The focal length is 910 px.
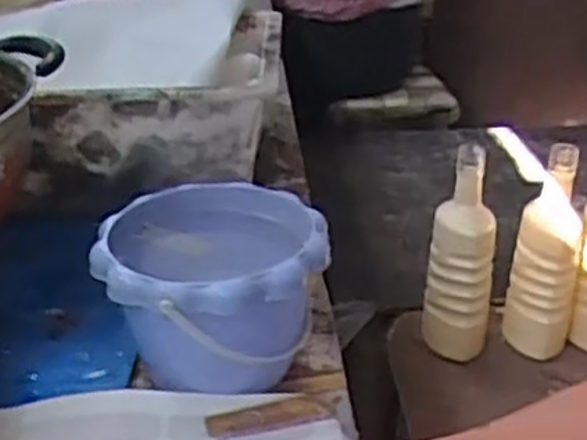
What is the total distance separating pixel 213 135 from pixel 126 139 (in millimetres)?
81

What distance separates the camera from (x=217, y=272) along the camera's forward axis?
2.167 feet

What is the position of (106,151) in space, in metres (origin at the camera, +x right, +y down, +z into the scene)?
(-0.178, -0.065, 0.858)

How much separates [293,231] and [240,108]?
0.210 metres

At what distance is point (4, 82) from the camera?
0.719 m

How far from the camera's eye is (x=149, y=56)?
1156mm

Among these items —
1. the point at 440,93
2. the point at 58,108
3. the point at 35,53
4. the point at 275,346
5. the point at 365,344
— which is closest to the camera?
the point at 275,346

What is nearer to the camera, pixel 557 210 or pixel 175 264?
pixel 175 264

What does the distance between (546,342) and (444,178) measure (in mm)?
679

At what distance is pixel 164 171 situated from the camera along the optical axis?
875mm

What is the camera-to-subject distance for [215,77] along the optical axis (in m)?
1.127

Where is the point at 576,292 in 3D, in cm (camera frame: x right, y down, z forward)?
(35.0, 8.9, 113.4)

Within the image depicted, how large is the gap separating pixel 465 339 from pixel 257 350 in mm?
611

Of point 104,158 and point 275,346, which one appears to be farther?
point 104,158

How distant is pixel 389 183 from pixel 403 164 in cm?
12.0

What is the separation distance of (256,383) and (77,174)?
1.182 ft

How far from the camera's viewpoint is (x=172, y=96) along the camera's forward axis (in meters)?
0.813

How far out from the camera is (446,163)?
1.831 m

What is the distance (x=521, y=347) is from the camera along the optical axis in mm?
1173

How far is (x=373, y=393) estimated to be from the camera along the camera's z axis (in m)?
1.319

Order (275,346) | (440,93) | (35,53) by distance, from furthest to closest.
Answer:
(440,93) → (35,53) → (275,346)

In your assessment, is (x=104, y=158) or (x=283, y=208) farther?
(x=104, y=158)

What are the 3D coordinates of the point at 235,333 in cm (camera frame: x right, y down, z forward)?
(-3.7, 7.2, 56.9)
